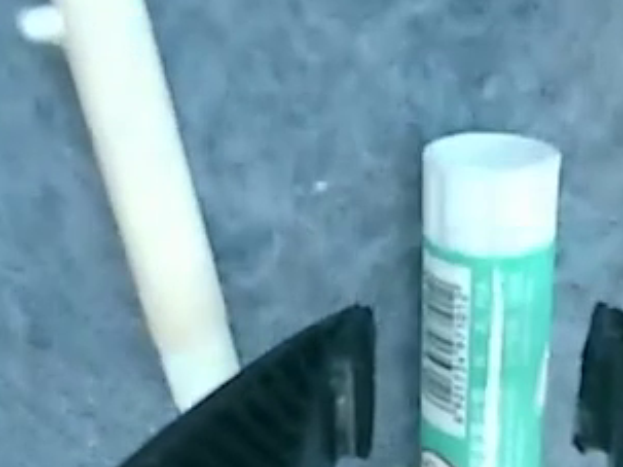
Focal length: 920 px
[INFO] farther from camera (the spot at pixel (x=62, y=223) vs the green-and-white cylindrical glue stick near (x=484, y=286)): The spot at pixel (x=62, y=223)
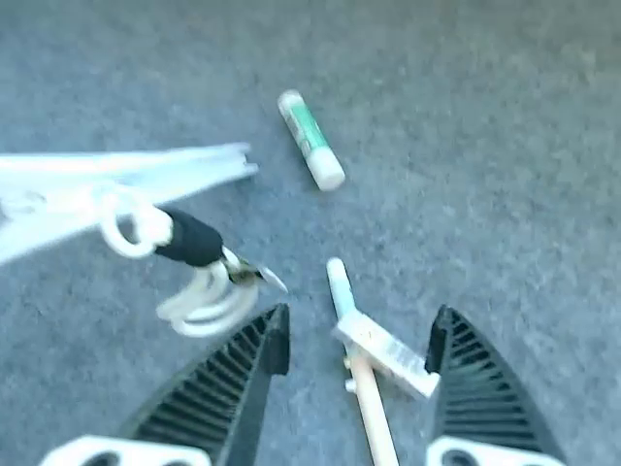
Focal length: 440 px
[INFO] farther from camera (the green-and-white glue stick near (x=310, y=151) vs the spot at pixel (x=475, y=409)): The green-and-white glue stick near (x=310, y=151)
